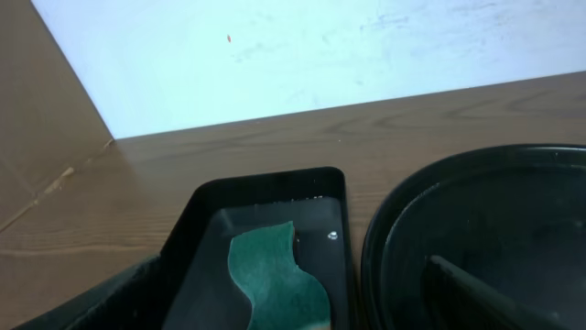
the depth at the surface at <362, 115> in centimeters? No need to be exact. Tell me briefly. About 55 centimetres.
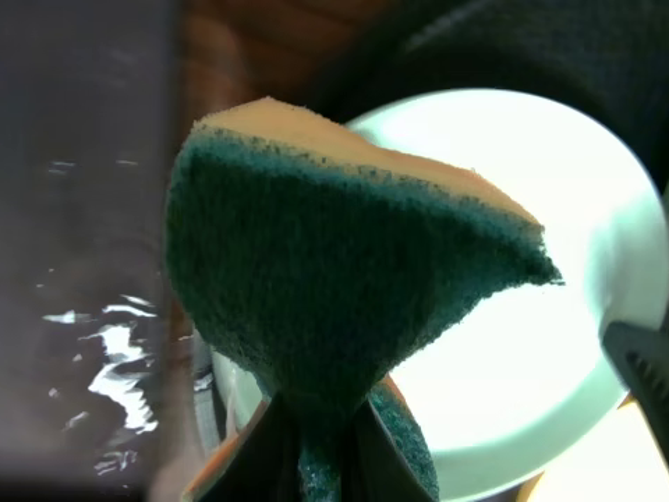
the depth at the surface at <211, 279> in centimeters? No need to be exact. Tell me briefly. About 7 centimetres.
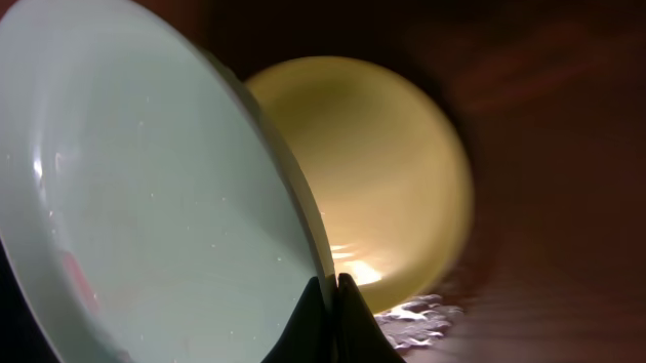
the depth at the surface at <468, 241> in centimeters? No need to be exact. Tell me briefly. About 22 centimetres.
